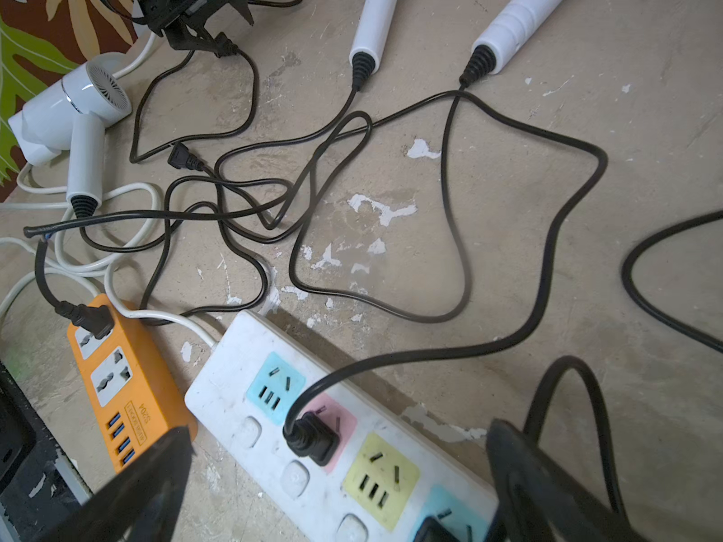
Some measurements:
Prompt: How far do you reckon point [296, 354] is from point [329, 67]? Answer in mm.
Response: 314

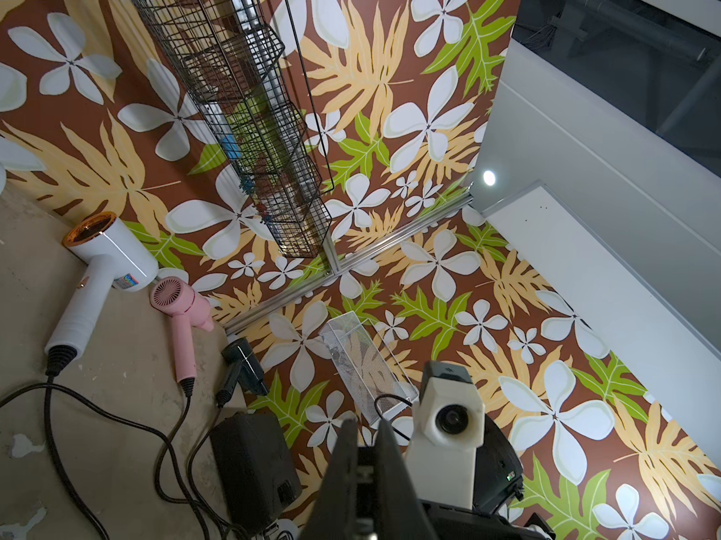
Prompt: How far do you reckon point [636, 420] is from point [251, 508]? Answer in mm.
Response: 892

